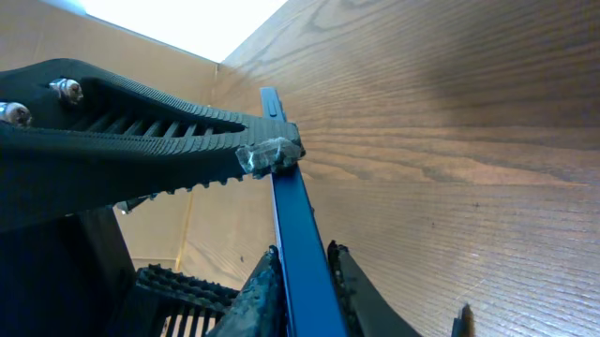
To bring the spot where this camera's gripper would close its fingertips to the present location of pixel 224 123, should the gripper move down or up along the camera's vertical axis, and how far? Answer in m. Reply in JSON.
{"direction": "up", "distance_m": 0.046}

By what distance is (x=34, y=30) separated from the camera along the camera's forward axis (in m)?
0.71

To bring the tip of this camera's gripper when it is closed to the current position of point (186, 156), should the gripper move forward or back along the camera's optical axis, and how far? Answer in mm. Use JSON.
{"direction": "back", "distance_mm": 36}

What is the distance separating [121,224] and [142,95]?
0.87 metres

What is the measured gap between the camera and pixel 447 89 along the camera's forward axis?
262 millimetres

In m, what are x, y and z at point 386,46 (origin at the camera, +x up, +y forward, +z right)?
(0.134, 0.336, 0.099)

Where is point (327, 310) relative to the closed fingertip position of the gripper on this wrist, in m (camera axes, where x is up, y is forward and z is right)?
(0.004, -0.031, 0.007)

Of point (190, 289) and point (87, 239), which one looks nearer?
point (87, 239)

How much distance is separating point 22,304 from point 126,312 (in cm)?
4.4

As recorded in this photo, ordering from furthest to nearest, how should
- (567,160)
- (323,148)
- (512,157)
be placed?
(323,148)
(512,157)
(567,160)

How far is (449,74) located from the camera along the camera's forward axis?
0.26 meters

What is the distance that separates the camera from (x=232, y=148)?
6.4cm

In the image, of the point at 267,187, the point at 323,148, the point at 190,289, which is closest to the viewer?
the point at 190,289

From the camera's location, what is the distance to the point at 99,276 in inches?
4.52

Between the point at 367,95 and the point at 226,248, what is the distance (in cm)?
41.9

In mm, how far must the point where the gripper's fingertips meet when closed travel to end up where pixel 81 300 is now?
78

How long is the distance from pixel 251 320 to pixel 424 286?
0.732 feet

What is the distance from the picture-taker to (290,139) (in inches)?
2.87

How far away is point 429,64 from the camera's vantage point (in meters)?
0.28

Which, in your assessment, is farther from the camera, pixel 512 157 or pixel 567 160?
pixel 512 157

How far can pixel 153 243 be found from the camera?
855 mm

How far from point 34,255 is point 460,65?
0.969ft

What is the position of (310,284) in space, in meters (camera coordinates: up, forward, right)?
(-0.027, 0.069, 0.003)

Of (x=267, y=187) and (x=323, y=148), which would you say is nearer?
(x=323, y=148)

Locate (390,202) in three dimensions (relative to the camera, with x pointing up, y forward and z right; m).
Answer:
(-0.034, 0.290, 0.089)

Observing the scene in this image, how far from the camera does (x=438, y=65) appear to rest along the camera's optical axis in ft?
0.90

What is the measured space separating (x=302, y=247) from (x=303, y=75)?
43.7 cm
